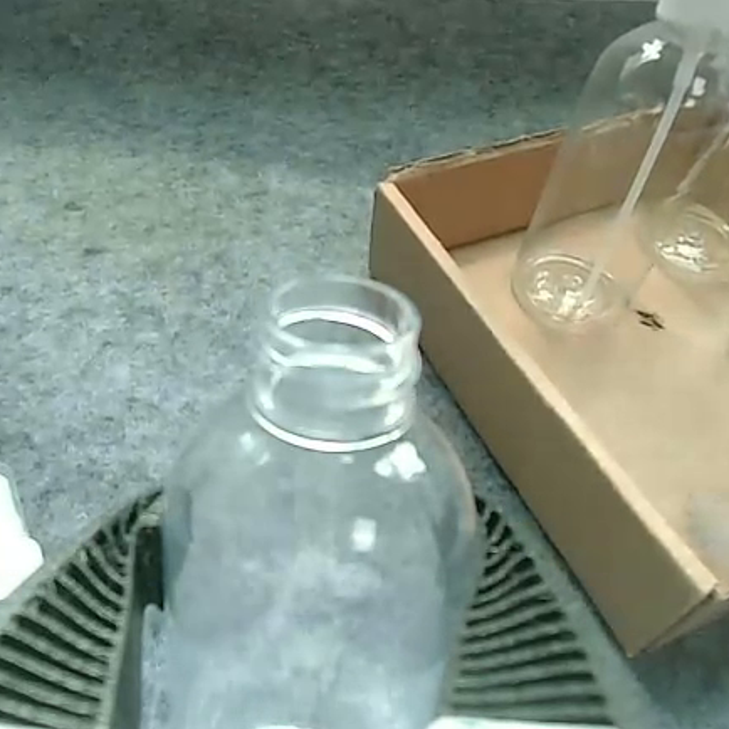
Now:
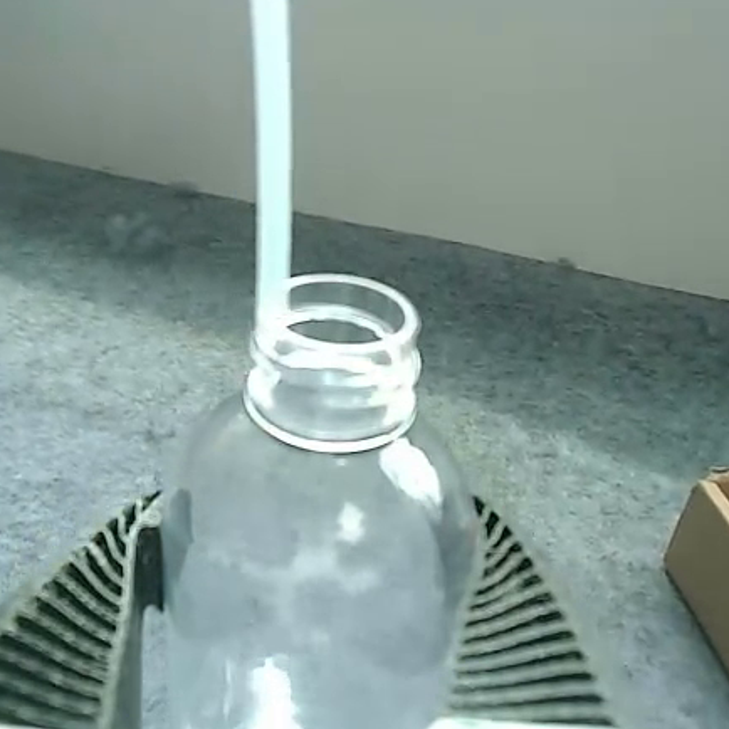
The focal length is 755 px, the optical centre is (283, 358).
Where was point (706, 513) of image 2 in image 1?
[388, 215]
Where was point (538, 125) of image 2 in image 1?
out of view
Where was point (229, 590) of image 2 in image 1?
moved
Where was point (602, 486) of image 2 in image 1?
[312, 211]
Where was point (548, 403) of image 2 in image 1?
[256, 139]
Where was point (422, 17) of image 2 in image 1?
out of view
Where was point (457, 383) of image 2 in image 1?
[163, 137]
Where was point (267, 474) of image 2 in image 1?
moved
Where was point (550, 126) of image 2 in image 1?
out of view
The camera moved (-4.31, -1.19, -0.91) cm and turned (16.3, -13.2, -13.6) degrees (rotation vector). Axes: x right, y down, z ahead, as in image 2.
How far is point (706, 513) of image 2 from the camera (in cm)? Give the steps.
Match in image 1: (388, 215)
Lens distortion: small
Corrected for the turn = (388, 215) rotated by (-16.3, 13.2, 13.6) degrees = (579, 480)
Parallax in x = 579 − 706 = -127 px
Pixels from centre = 579 − 283 = 296 px
Depth = (focal length × move right − pixels from centre × move ahead) / parallax = (755 × (-4.31) − 296 × (-0.91)) / (-127) = (-3254.05 − (-269.36)) / (-127) = -2984.69 / (-127) = 23.5 cm
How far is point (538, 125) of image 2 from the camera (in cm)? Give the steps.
Match in image 1: out of view, so can't triangulate
Estimated depth ≈ 41.4 cm
